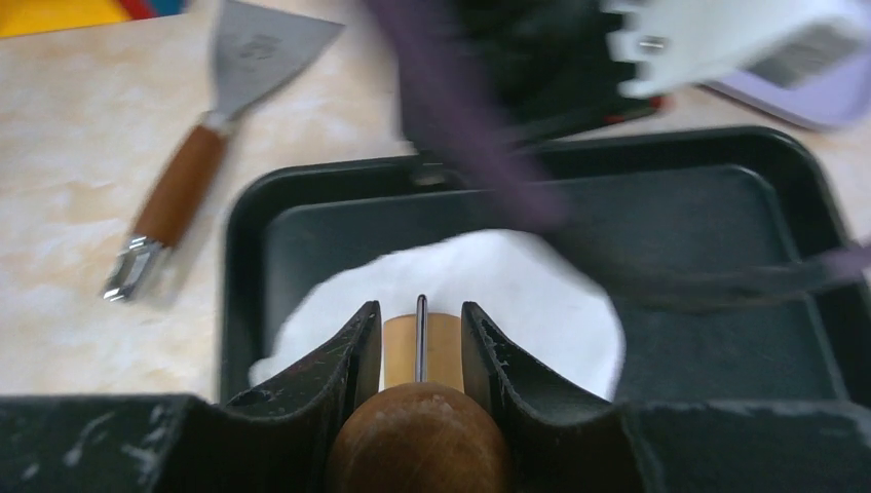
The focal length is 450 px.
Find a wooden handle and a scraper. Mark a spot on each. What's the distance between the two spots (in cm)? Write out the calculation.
Wooden handle: pixel (180, 190), depth: about 25.7 cm
Scraper: pixel (270, 41), depth: about 30.9 cm
Gap across the image: about 11.6 cm
Depth gap = 30.9 - 25.7 = 5.2 cm
Distance = sqrt(gap across the image^2 + depth gap^2) = sqrt(11.6^2 + 5.2^2) = 12.7 cm
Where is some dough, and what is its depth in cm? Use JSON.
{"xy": [491, 267], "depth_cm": 25.1}
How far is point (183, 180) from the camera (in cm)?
25.8
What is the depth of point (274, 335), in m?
0.25
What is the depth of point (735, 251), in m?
0.26
